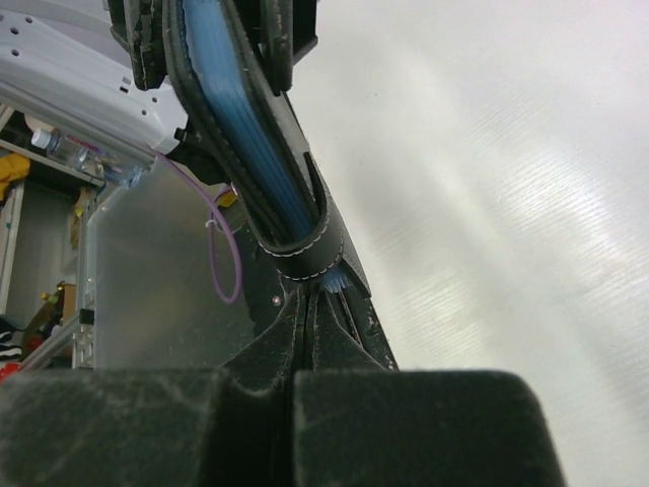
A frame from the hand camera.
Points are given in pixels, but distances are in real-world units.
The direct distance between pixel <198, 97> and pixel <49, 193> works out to 298.0 centimetres.
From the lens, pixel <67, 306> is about 185.6 centimetres away.
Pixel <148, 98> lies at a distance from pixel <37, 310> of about 219.1 centimetres.
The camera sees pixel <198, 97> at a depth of 8.2 centimetres.
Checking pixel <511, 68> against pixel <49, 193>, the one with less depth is pixel <511, 68>.
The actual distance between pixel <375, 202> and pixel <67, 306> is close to 194.0 centimetres.
